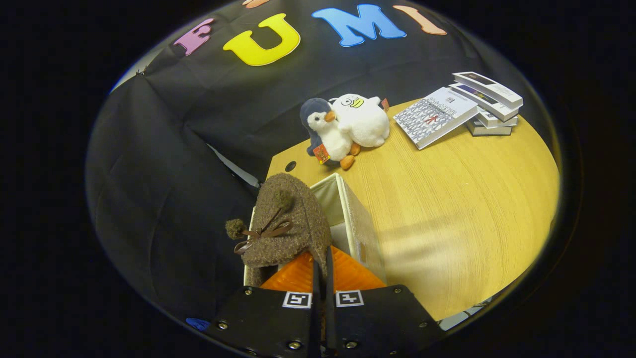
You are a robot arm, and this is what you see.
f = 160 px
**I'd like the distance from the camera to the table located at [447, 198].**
~27.9 cm

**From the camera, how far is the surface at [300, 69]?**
~52.2 cm

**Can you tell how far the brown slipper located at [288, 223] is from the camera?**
~13.8 cm

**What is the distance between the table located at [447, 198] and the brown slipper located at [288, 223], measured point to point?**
~33.5 cm

